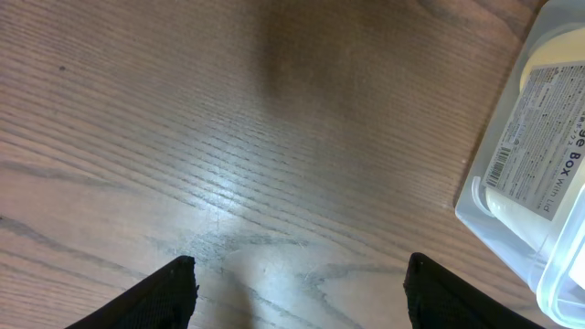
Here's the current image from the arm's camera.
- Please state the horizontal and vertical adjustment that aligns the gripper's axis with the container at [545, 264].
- right: 12.5 centimeters and down: 3.5 centimeters
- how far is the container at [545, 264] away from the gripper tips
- about 13.5 centimeters
